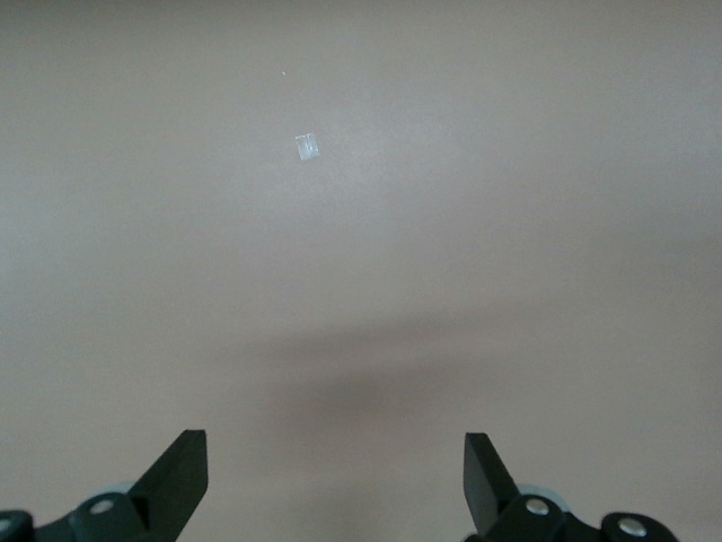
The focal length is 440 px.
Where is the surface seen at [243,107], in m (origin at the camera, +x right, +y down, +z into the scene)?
(-0.150, -0.207, 0.537)

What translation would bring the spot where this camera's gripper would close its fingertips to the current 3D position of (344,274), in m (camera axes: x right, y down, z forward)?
(-0.015, -0.063, 0.403)

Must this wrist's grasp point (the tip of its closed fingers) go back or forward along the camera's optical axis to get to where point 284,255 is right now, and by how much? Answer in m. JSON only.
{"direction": "forward", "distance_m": 0.400}

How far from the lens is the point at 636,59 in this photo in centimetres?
52.6

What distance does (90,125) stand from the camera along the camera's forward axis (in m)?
0.541

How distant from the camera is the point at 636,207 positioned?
55.2cm

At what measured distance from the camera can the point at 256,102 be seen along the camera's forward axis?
0.536 metres

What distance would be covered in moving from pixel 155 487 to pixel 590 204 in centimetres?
57.4

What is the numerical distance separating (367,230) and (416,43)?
234 millimetres

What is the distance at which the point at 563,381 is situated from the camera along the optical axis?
585mm

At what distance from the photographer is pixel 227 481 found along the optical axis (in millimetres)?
607

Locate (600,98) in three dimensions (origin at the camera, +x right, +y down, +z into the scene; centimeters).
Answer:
(29.1, -21.8, 53.3)

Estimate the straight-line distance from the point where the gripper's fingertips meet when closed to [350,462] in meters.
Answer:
0.480

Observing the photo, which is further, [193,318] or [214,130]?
[193,318]

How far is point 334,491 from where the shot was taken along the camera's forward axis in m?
0.608

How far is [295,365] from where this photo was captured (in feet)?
1.916

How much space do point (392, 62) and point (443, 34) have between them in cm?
7.0

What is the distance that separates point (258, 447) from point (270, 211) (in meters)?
0.322

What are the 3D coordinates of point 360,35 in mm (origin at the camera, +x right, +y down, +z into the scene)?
(-5, -290, 524)

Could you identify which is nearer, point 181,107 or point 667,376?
point 181,107

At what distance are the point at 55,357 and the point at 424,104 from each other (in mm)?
588

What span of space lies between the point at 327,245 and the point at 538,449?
1.316 ft

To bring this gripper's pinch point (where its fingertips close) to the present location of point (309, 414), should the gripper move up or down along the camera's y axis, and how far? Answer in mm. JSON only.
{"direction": "down", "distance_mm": 127}

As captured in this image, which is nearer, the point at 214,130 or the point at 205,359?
the point at 214,130

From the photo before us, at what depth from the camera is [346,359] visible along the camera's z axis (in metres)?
0.583
